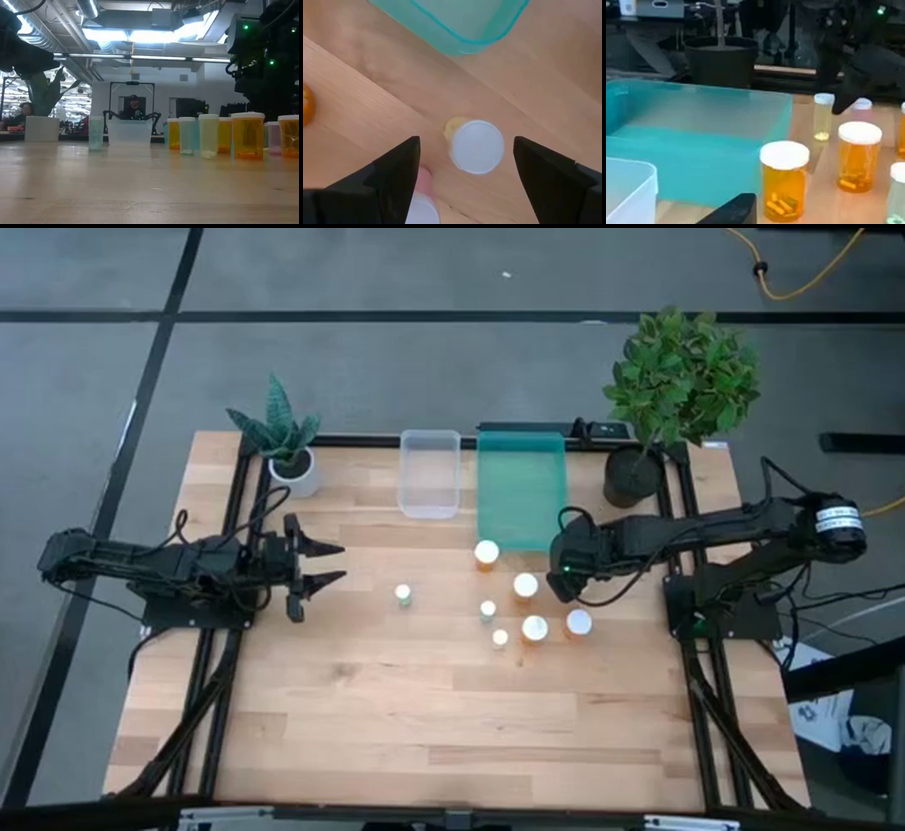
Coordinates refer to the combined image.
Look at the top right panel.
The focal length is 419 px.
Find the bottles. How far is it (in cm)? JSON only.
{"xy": [859, 153], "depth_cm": 41.9}
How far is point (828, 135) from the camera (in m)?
0.562
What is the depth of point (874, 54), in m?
0.448
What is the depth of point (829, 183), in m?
0.455
